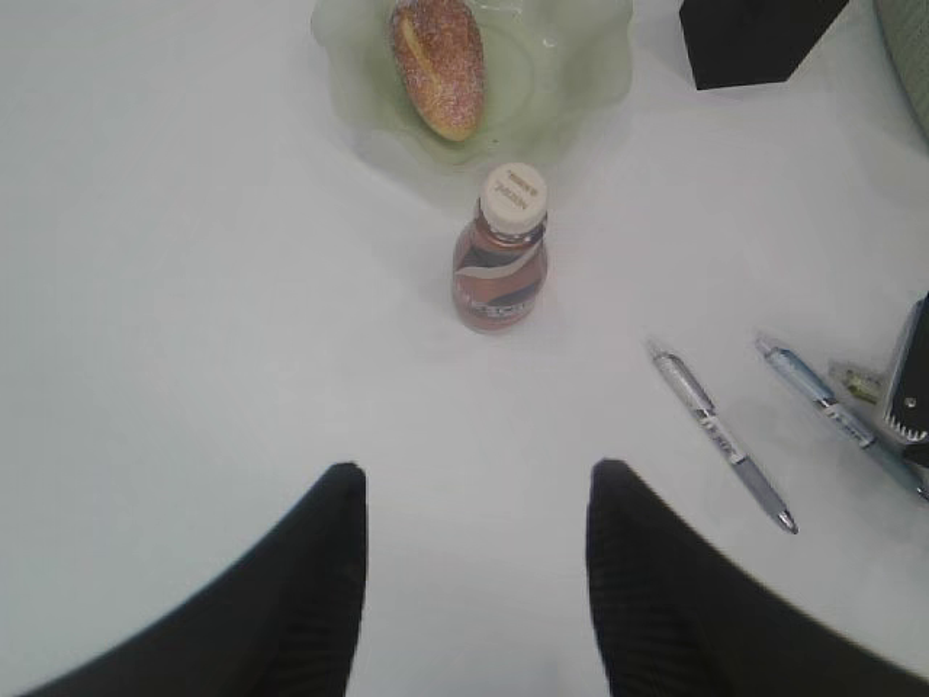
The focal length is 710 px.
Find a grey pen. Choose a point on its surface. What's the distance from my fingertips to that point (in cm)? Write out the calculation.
Where the fingertips would meet: pixel (478, 513), depth ≈ 12.0 cm
Grey pen: pixel (722, 437), depth ≈ 47.2 cm
Forward = object depth - fingertip depth = 47.2 - 12.0 = 35.2 cm
Right of the fingertips ≈ 16.6 cm
Down from the fingertips ≈ 4.3 cm
Total distance = sqrt(forward^2 + right^2 + down^2) = sqrt(35.2^2 + 16.6^2 + 4.3^2) = 39.2 cm
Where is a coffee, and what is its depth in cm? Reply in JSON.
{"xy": [504, 254], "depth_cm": 37.1}
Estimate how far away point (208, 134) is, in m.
0.520
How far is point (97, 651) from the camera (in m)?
0.430
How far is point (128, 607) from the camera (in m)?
0.436
